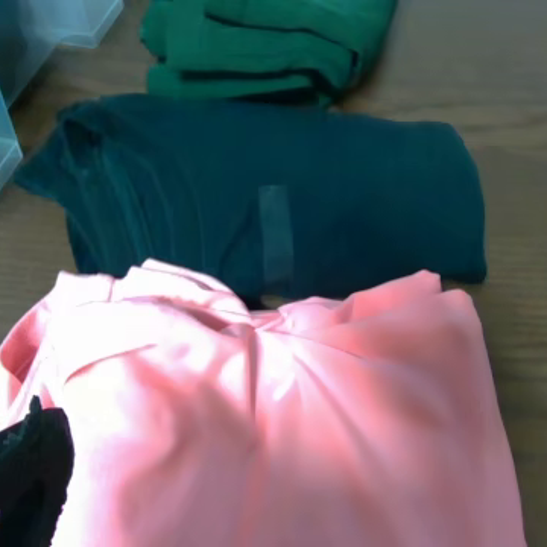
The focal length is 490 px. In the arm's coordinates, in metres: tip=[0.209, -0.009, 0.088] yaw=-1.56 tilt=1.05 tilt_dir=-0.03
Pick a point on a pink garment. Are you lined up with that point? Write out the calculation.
Pink garment: pixel (290, 426)
Spot straight below the gripper: (299, 519)
Offset right in the picture ≈ -0.004 m
Offset up in the picture ≈ 0.027 m
Picture right, in the arm's axes = (cos(yaw), sin(yaw)) = (cos(-1.56), sin(-1.56)) = (0.011, -1.000)
Picture up, in the arm's axes = (-sin(yaw), cos(yaw)) = (1.000, 0.011)
Move = offset right * picture right + offset up * picture up = -0.004 * (0.011, -1.000) + 0.027 * (1.000, 0.011) = (0.027, 0.004) m
Goal = tip + move = (0.209, -0.009) + (0.027, 0.004) = (0.236, -0.005) m
Length of the move = sqrt(0.027^2 + 0.004^2) = 0.027 m
Lined up (within 0.02 m)? 0.027 >= 0.02, so no
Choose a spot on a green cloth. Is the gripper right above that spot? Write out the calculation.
Green cloth: pixel (239, 47)
Spot straight below the gripper: (299, 519)
Offset right in the picture ≈ -0.040 m
Offset up in the picture ≈ 0.236 m
Picture right, in the arm's axes = (cos(yaw), sin(yaw)) = (cos(-1.56), sin(-1.56)) = (0.011, -1.000)
Picture up, in the arm's axes = (-sin(yaw), cos(yaw)) = (1.000, 0.011)
Move = offset right * picture right + offset up * picture up = -0.040 * (0.011, -1.000) + 0.236 * (1.000, 0.011) = (0.236, 0.043) m
Goal = tip + move = (0.209, -0.009) + (0.236, 0.043) = (0.445, 0.034) m
Length of the move = sqrt(0.236^2 + 0.043^2) = 0.240 m
Lined up (within 0.02 m)? 0.240 >= 0.02, so no
